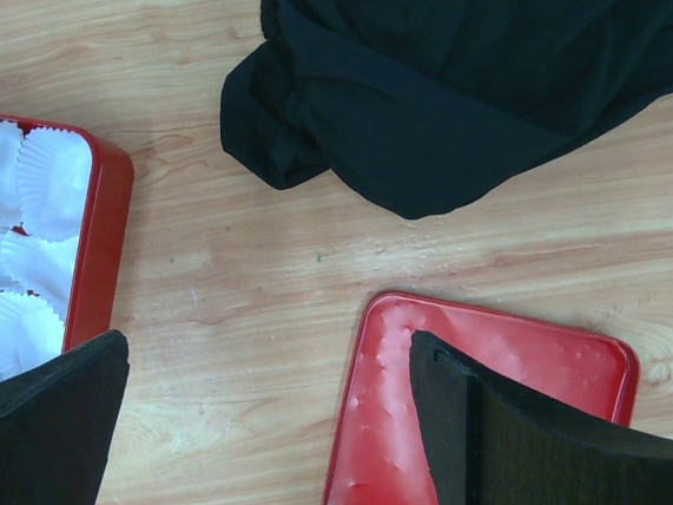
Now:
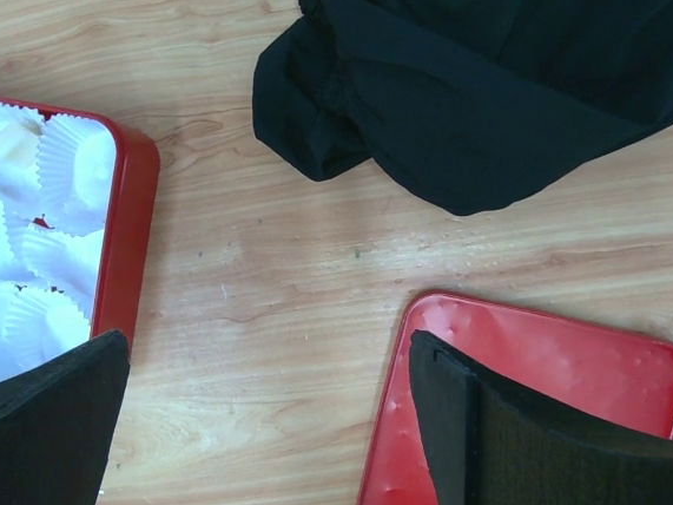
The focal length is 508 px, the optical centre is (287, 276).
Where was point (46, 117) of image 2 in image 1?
[25, 131]
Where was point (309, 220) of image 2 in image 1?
[274, 227]
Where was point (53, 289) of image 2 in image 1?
[29, 293]
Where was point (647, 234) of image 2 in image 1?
[581, 237]
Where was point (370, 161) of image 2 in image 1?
[329, 171]
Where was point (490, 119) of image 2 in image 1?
[431, 130]
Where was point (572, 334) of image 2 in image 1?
[518, 330]
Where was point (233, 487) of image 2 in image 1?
[203, 487]
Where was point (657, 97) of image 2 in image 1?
[577, 112]
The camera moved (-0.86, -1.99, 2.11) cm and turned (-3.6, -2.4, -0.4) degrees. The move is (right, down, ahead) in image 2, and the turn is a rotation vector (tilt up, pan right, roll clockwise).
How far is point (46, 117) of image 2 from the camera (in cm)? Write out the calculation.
In image 1: (25, 131)
Lens distortion: small
With the camera's turn undone = (25, 131) rotated by (3.6, 2.4, 0.4) degrees = (48, 97)
Disparity in y = 97 - 117 = -20 px
Pixels from centre = 97 - 276 = -179 px
Depth = (focal length · move down - pixels from centre · move ahead) / disparity = (508 · (-1.99) - (-179) · 2.11) / (-20) = (-1010.92 - (-377.69)) / (-20) = -633.23 / (-20) = 31.7 cm
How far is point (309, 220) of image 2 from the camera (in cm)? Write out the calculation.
In image 1: (274, 227)
Lens distortion: small
With the camera's turn undone = (274, 227) rotated by (3.6, 2.4, 0.4) degrees = (296, 195)
Disparity in y = 195 - 220 = -25 px
Pixels from centre = 195 - 276 = -81 px
Depth = (focal length · move down - pixels from centre · move ahead) / disparity = (508 · (-1.99) - (-81) · 2.11) / (-25) = (-1010.92 - (-170.91)) / (-25) = -840.01 / (-25) = 33.6 cm
